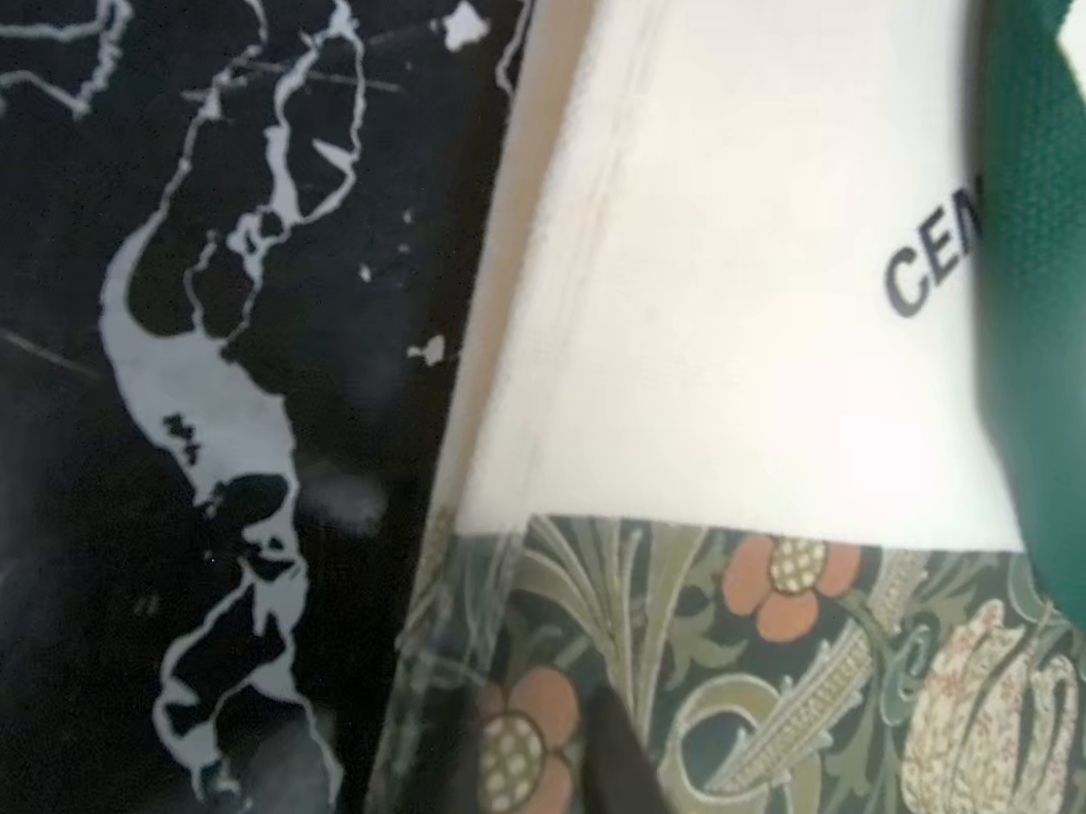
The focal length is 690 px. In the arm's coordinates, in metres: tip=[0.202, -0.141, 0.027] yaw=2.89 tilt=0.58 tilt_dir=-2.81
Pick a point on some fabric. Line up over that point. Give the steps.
Fabric: at (746, 160)
Spot straight below the gripper: (523, 707)
Offset right in the picture ≈ 0.039 m
Offset up in the picture ≈ 0.073 m
Picture right, in the arm's axes = (cos(yaw), sin(yaw)) = (cos(2.89), sin(2.89)) = (-0.969, 0.249)
Picture up, in the arm's axes = (-sin(yaw), cos(yaw)) = (-0.249, -0.969)
Move = offset right · picture right + offset up · picture up = 0.039 · (-0.969, 0.249) + 0.073 · (-0.249, -0.969) = (-0.056, -0.061) m
Target = tip + move = (0.202, -0.141) + (-0.056, -0.061) = (0.146, -0.202) m
Distance to move = √((-0.056)² + (-0.061)²) = 0.083 m
Lined up before moving (within 0.02 m)? 0.083 ≥ 0.02, so no
